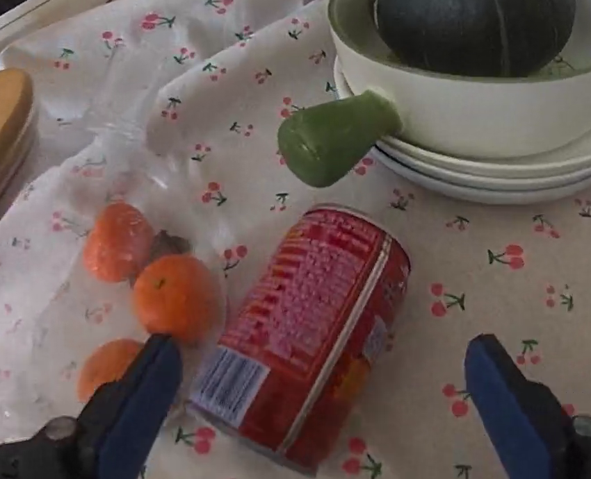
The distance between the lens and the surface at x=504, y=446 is 7.9 cm.
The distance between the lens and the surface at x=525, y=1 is 13.3 cm.
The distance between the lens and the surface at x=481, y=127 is 14.9 cm.
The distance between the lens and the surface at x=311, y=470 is 11.7 cm.
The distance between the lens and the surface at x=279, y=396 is 11.6 cm.
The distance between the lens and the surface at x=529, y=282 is 16.3 cm.
